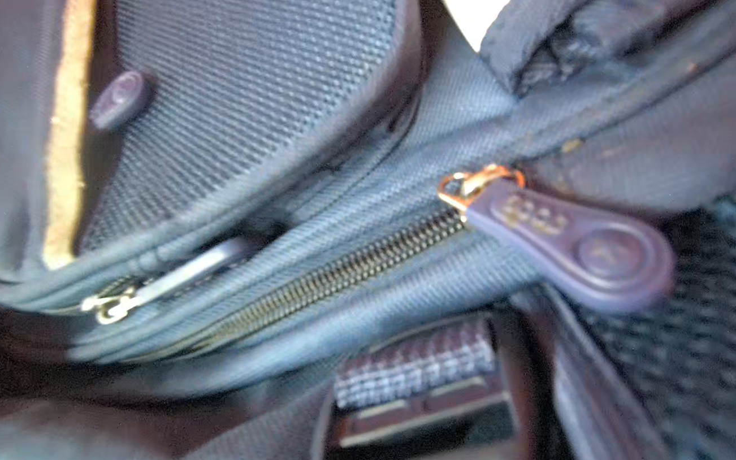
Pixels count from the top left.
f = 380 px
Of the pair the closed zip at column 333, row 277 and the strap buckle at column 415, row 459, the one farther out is the closed zip.
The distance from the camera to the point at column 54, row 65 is 133 mm.
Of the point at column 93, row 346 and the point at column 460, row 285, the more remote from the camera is the point at column 93, row 346.
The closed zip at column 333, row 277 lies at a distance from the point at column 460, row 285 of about 28 mm.
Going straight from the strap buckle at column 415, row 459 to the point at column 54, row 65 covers 151 mm.
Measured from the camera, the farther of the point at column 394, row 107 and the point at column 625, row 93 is the point at column 394, row 107.
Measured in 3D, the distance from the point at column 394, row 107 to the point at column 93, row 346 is 96 mm.
